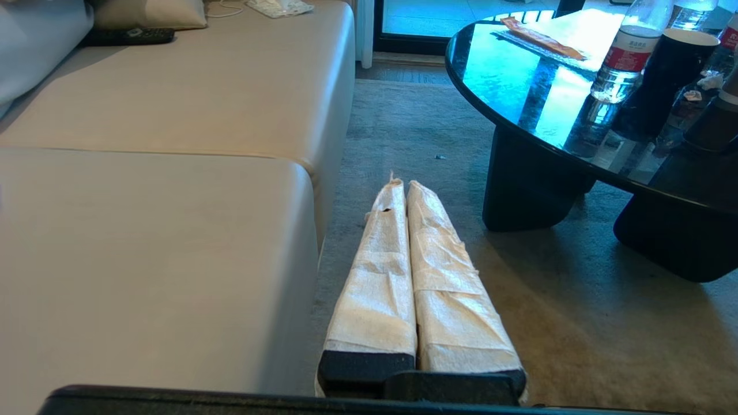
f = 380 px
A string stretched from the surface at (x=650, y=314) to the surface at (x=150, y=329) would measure 102cm.
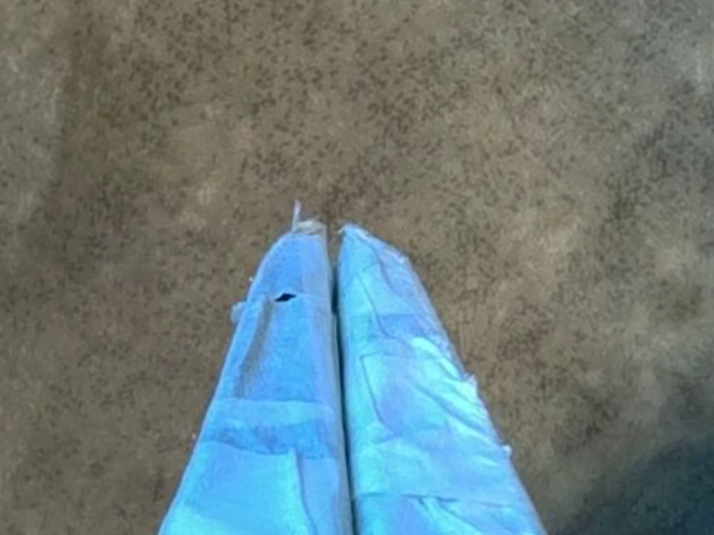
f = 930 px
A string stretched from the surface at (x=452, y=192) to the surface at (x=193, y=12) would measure 17cm.
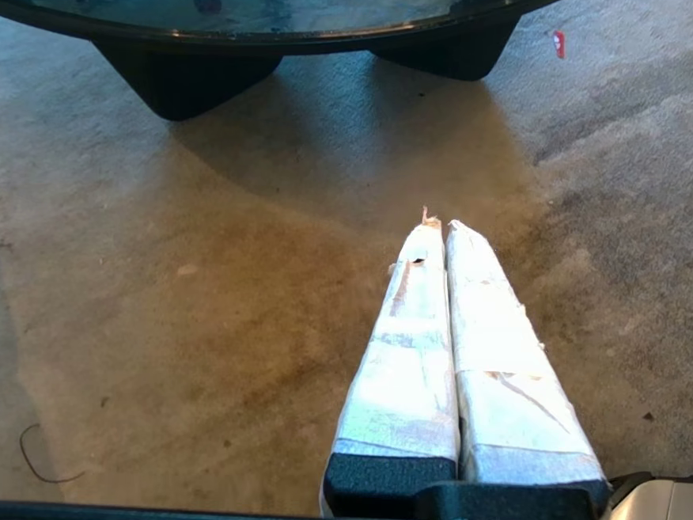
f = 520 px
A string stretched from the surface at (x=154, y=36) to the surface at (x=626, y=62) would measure 88cm.
